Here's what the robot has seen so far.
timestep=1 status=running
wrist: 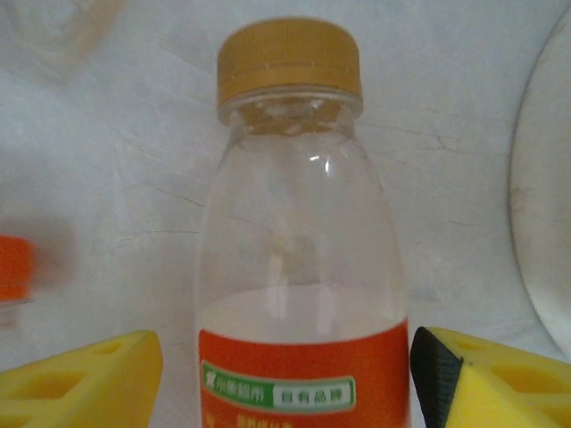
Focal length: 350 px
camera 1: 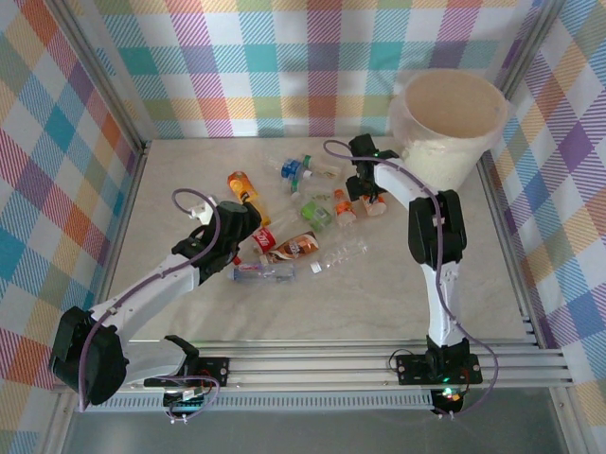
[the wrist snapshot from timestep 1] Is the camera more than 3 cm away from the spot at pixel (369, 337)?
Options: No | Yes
Yes
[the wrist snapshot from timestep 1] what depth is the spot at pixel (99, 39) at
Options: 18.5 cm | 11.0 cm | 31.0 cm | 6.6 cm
11.0 cm
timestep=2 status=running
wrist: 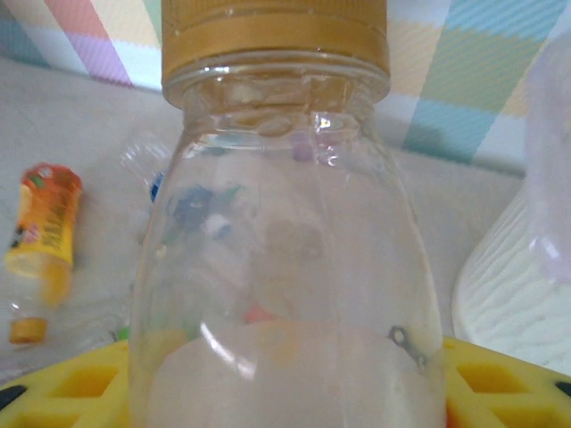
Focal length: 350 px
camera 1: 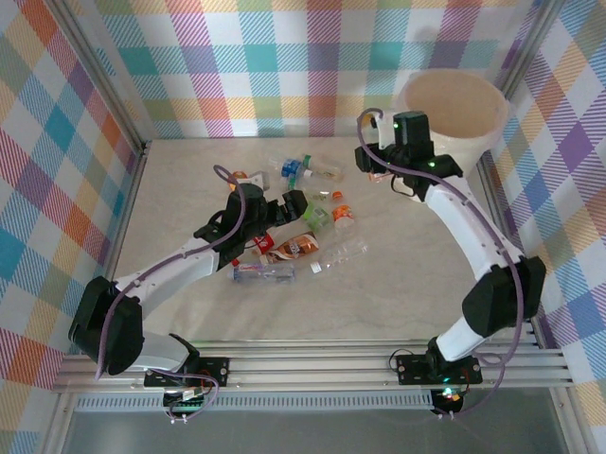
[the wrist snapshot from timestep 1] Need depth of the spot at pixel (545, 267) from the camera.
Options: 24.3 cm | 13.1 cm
13.1 cm
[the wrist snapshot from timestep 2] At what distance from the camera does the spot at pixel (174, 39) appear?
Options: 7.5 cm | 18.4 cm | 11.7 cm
7.5 cm
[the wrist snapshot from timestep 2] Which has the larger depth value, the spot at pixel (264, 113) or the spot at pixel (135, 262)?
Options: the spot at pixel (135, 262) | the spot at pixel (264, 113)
the spot at pixel (135, 262)
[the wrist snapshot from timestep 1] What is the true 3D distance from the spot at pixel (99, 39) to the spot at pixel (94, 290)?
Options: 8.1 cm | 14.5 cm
8.1 cm
